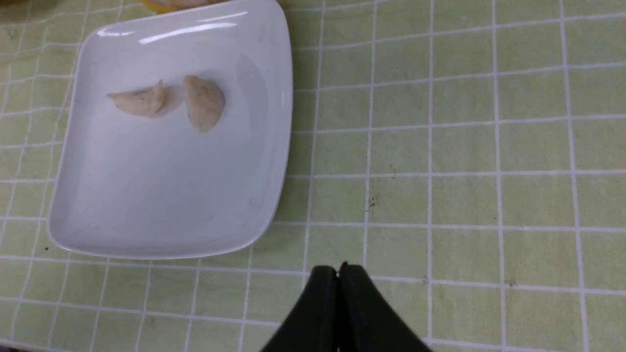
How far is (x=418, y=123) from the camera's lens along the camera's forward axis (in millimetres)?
348

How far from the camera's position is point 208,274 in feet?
1.221

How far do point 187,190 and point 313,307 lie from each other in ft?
1.064

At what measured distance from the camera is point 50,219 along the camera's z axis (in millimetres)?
408

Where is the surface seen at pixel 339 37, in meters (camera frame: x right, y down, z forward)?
(0.015, -0.129, 0.391)

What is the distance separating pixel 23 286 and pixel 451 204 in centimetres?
40.7

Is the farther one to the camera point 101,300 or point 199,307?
point 101,300

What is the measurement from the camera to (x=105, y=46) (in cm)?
45.5

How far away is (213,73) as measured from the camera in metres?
0.417

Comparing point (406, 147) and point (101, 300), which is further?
point (101, 300)

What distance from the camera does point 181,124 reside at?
413 millimetres

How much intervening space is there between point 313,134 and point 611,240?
22.6 cm

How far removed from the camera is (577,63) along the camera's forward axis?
1.057ft

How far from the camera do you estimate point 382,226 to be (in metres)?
0.336

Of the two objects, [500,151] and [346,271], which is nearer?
[346,271]

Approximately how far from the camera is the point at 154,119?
1.391 feet

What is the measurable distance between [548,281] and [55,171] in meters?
0.457

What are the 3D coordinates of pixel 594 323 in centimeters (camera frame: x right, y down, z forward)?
(17.0, 8.7, 27.8)

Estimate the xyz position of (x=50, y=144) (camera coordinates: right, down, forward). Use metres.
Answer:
(-0.284, -0.041, 0.465)

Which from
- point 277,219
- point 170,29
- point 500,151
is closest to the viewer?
point 500,151

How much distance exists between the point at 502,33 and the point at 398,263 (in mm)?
196

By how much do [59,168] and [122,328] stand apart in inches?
6.54

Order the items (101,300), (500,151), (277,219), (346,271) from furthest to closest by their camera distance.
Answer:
(101,300)
(277,219)
(500,151)
(346,271)
